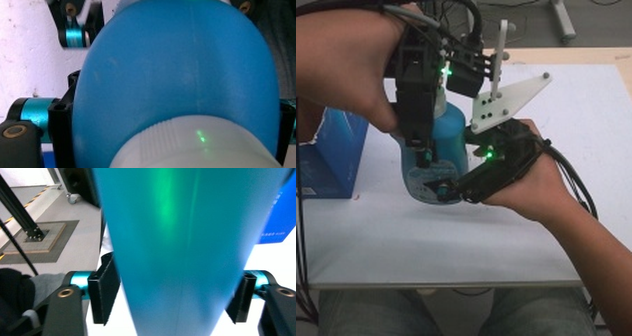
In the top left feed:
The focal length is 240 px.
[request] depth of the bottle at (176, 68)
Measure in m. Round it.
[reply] It's roughly 0.08 m from the lens.
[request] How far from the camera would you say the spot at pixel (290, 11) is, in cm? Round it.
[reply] 36 cm, roughly.
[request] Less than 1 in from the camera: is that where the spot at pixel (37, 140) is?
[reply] Nope.
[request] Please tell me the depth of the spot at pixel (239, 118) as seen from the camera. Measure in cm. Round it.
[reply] About 8 cm from the camera.
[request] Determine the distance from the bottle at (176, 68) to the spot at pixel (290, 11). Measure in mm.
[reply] Estimated: 361 mm.
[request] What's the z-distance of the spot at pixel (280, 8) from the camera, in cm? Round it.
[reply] The camera is 37 cm from the spot at pixel (280, 8).
